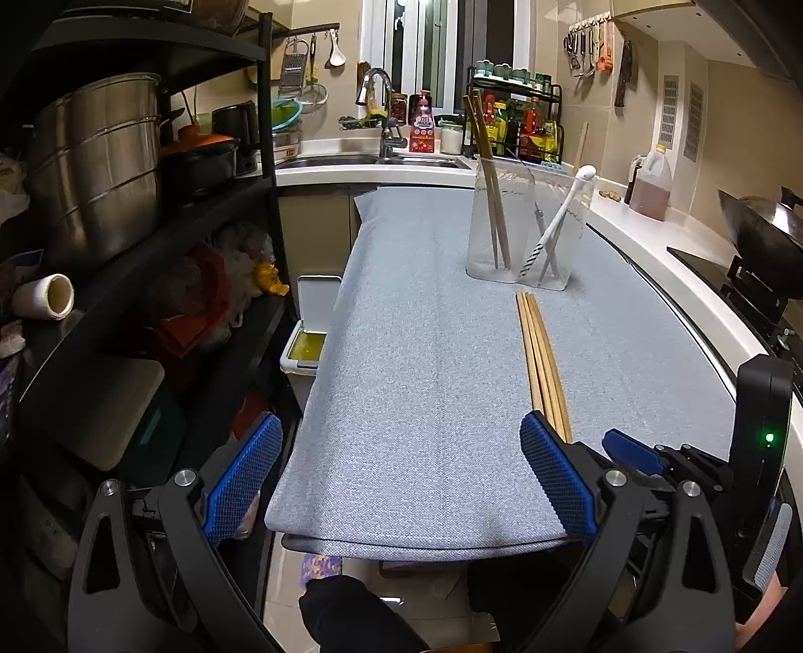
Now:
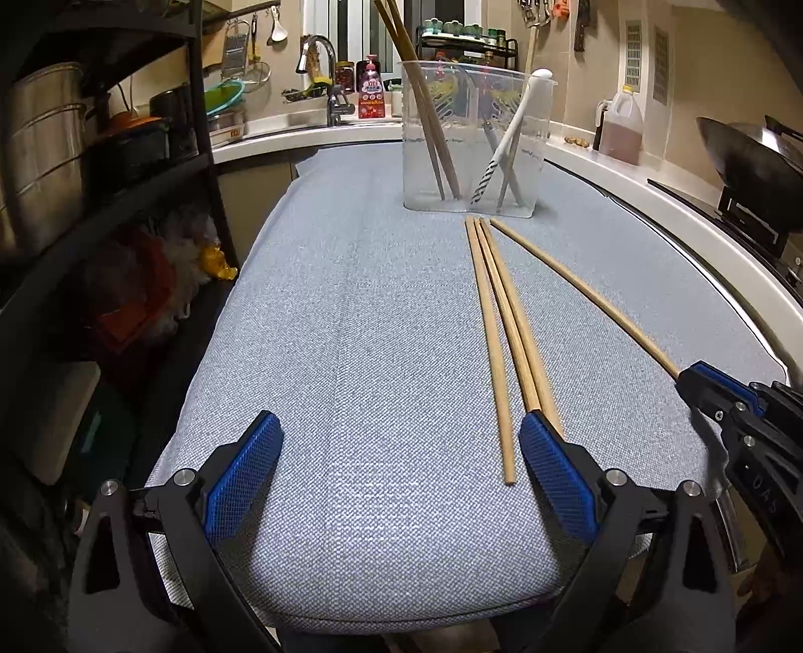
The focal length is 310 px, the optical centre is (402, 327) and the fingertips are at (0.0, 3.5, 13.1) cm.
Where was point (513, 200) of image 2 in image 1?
[552, 275]
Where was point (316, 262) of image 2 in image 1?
[409, 323]
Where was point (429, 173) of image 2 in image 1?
[488, 247]
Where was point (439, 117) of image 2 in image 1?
[503, 205]
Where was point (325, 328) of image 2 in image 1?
[427, 378]
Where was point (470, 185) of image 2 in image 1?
[519, 258]
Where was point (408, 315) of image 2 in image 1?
[479, 374]
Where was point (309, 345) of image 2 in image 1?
[418, 389]
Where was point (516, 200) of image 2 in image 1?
[554, 275]
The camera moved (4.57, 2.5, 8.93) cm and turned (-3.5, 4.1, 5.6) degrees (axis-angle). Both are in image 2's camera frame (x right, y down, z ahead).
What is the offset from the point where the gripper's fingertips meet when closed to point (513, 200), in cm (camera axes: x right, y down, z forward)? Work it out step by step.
In image 1: (552, 275)
Lens distortion: too large to triangulate
Depth by eye ≈ 29.3 cm
Right of the camera ≈ 11.7 cm
Down from the camera ≈ -13.4 cm
Offset = (right, down, depth) - fingertips = (11.7, -13.4, 29.3) - (0.0, 3.5, 13.1) = (11.7, -16.9, 16.2) cm
Between the fingers? no
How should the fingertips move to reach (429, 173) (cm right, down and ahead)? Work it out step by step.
In image 1: (488, 247)
Lens distortion: too large to triangulate
Depth by eye ≈ 28.0 cm
Right of the camera ≈ 2.7 cm
Down from the camera ≈ -15.3 cm
Offset = (right, down, depth) - fingertips = (2.7, -15.3, 28.0) - (0.0, 3.5, 13.1) = (2.7, -18.8, 14.9) cm
Between the fingers? no
